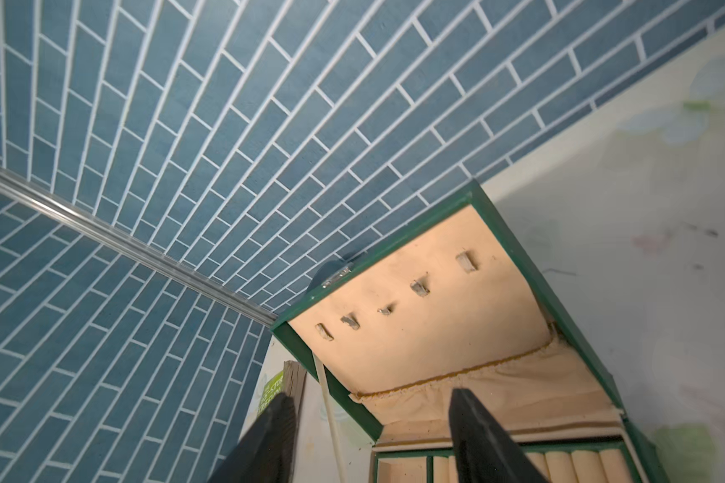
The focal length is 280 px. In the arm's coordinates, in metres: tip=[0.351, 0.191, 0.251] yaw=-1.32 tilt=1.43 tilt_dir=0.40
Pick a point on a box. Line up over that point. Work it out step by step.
Box: pixel (443, 312)
Spot straight below the gripper: below the image
Error right in the image ≈ -0.018 m
Error up in the image ≈ 0.104 m
Image right, in the arm's axes = (cos(yaw), sin(yaw)) = (cos(-1.32), sin(-1.32)) = (0.248, -0.969)
Image up, in the arm's axes = (-sin(yaw), cos(yaw)) = (0.969, 0.248)
Move = error right × image right + error up × image up = -0.018 × (0.248, -0.969) + 0.104 × (0.969, 0.248) = (0.096, 0.043) m
Goal = tip + move = (0.351, 0.191) + (0.096, 0.043) = (0.447, 0.234) m
Distance to move = √(0.096² + 0.043²) = 0.105 m
Already lined up (within 0.02 m)? 0.105 ≥ 0.02, so no
